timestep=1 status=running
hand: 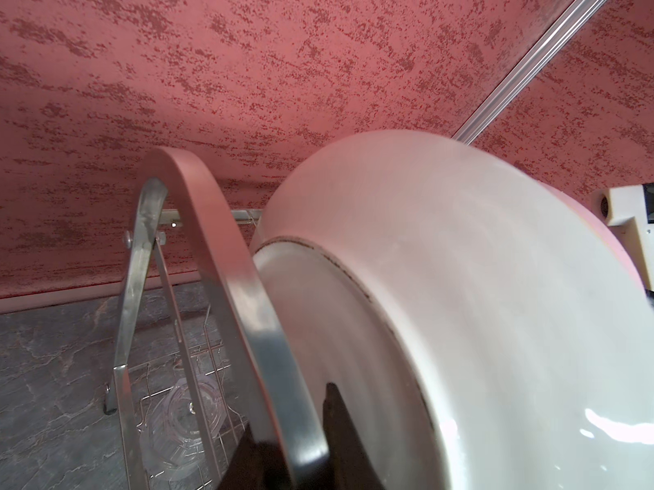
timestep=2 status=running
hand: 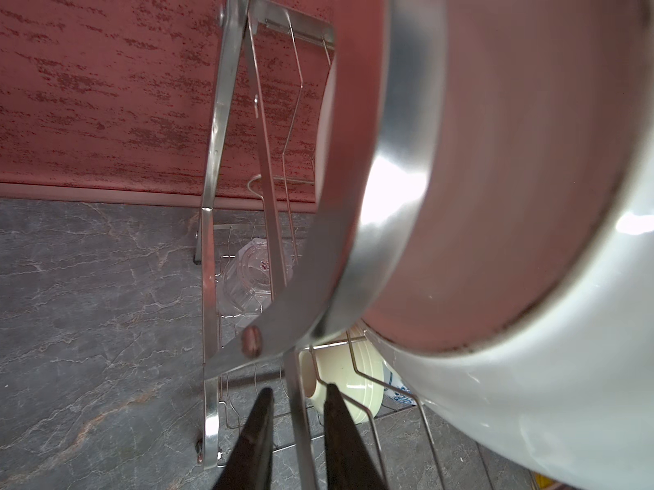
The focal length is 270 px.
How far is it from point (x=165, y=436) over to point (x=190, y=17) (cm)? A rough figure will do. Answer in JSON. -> {"result_cm": 41}
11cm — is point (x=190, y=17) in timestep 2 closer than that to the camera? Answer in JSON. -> {"result": false}
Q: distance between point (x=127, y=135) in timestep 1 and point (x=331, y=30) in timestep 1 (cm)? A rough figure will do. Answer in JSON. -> {"result_cm": 25}
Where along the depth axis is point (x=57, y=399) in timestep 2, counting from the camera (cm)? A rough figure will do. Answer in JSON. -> {"result_cm": 27}
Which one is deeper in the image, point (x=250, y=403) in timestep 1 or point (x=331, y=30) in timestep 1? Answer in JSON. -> {"result": "point (x=331, y=30) in timestep 1"}
